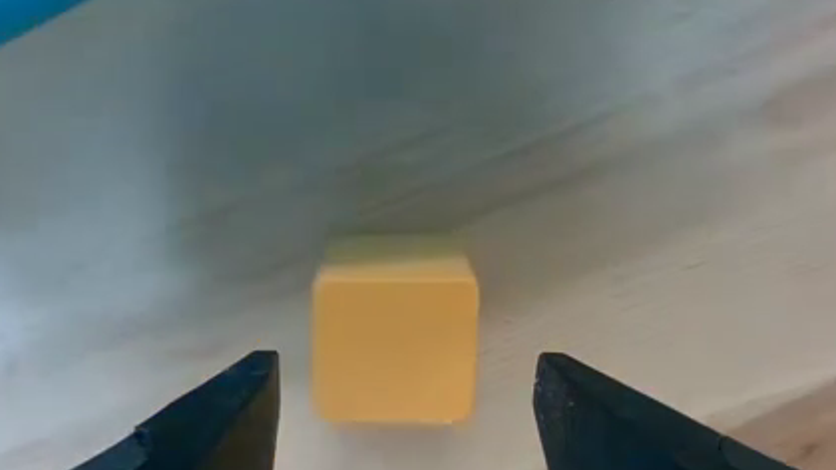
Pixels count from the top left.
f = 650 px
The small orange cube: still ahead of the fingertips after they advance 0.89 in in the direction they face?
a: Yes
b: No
b
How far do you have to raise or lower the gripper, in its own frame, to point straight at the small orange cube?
0.2 in up
